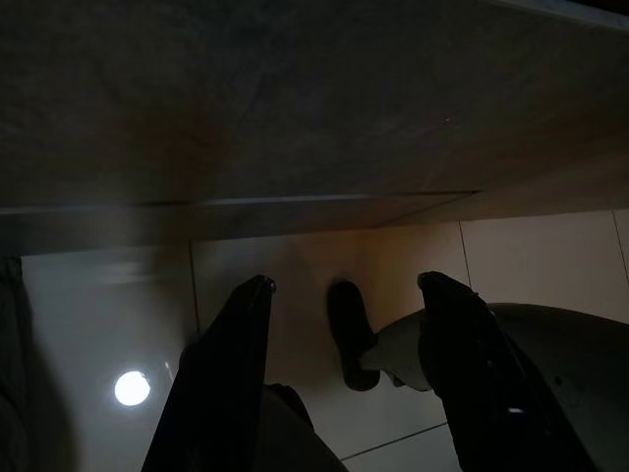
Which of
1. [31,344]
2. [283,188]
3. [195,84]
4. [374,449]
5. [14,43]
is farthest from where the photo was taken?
[374,449]

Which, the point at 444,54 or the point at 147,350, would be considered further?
the point at 147,350

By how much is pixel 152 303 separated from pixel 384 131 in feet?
1.604

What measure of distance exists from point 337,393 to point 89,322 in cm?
40.3

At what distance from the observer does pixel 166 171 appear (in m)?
0.251

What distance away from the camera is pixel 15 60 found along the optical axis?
0.127 m

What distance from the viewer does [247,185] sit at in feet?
1.025

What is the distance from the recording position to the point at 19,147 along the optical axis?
0.629ft

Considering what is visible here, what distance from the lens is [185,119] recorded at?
18.4 centimetres

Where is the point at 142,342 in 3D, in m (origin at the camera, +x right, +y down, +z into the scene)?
(-0.259, 0.163, 0.581)

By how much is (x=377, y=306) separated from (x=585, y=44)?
0.612 metres

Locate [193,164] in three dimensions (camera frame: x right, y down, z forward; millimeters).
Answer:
(-77, -41, 245)

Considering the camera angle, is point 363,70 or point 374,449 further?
point 374,449

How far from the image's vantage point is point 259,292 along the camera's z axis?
100 millimetres

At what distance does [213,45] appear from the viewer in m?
0.133

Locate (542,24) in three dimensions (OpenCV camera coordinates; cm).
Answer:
(8.4, -7.8, 14.8)

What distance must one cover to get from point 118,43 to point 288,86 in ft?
0.216

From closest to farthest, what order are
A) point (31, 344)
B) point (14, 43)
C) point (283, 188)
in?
point (14, 43) → point (283, 188) → point (31, 344)

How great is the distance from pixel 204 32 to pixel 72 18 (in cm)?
3.6

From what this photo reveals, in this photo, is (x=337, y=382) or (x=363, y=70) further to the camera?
(x=337, y=382)

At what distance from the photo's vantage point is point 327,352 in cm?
68.2

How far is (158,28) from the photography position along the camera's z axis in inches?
4.76

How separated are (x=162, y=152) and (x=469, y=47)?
16.2cm
